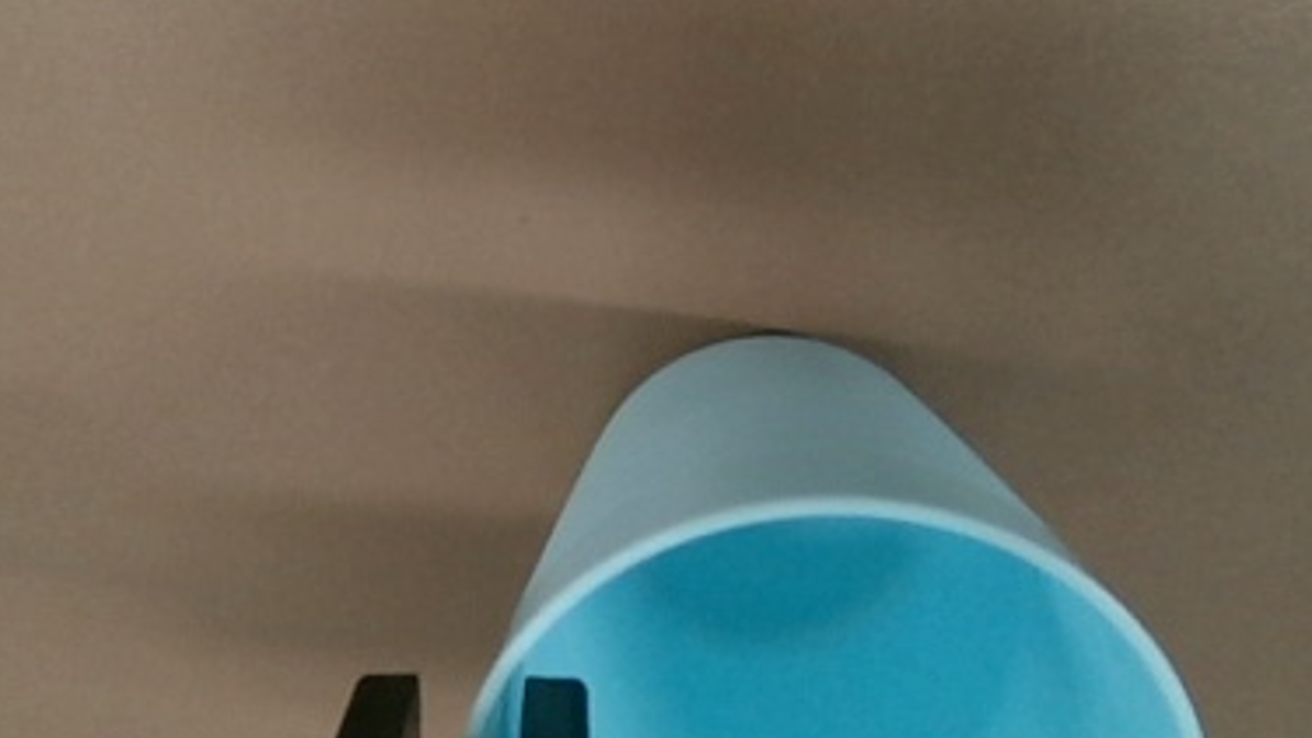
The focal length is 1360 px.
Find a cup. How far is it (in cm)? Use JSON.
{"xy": [837, 648], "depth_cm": 21.2}
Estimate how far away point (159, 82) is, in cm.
20.1
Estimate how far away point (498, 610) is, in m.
0.224
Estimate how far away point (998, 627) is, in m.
0.188
